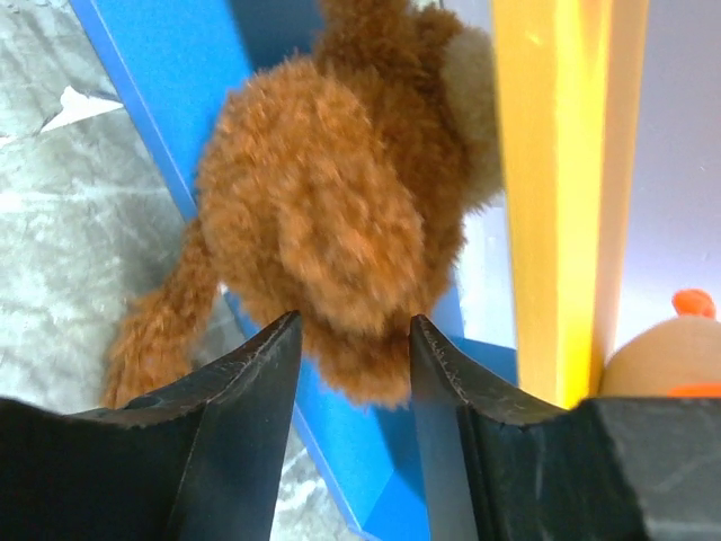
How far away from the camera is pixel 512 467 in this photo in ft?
0.16

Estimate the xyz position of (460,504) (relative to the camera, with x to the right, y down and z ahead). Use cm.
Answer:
(1.4, 3.6, 6.8)

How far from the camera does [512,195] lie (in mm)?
96

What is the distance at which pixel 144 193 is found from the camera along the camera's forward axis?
0.16m

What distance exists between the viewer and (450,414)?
0.245ft

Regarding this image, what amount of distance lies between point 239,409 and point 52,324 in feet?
0.32

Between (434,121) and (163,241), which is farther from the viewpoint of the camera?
(163,241)

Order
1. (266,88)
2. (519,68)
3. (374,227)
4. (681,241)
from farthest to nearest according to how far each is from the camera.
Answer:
(681,241)
(266,88)
(374,227)
(519,68)

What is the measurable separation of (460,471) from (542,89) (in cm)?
6.8

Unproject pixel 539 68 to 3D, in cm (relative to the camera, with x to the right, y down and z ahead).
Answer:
(3.1, -3.6, 8.0)

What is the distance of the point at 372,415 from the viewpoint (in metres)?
0.30

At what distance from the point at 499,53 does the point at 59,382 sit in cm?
16.2

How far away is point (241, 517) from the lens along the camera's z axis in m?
0.09

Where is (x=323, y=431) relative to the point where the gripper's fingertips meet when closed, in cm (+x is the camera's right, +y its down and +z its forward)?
(-2.1, 7.6, 10.8)

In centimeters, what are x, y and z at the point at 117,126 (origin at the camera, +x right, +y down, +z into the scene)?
(-8.6, -4.9, 15.1)

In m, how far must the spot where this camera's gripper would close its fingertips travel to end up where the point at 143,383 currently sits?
0.08

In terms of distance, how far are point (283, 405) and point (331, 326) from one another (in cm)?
2.6

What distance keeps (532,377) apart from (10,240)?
15.8 centimetres

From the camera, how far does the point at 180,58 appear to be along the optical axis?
15.5cm

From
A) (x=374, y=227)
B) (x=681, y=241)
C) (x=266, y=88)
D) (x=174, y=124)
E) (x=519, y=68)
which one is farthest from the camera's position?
(x=681, y=241)

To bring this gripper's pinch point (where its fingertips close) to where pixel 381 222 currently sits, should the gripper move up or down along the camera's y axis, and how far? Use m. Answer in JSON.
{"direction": "up", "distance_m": 0.030}

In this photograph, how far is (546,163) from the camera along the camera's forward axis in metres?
0.09

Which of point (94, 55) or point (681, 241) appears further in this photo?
point (681, 241)

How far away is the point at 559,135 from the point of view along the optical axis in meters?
0.09

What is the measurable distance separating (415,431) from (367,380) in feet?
0.81

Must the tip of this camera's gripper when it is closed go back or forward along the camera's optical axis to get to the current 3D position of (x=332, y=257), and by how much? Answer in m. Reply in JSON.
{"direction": "back", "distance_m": 0.042}

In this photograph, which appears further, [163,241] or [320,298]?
[163,241]
